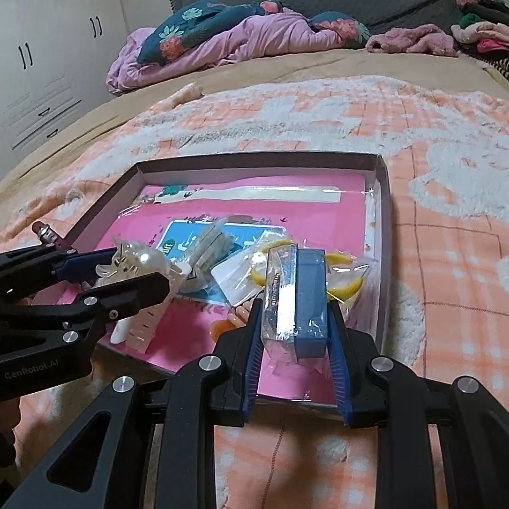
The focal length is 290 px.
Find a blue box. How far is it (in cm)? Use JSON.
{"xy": [310, 300], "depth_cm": 10.8}
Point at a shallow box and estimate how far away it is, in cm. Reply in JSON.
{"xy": [385, 220], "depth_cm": 20.7}
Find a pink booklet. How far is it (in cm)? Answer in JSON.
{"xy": [185, 319], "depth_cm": 19.2}
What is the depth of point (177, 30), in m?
1.10
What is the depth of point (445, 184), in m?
0.27
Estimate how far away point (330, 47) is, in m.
1.16
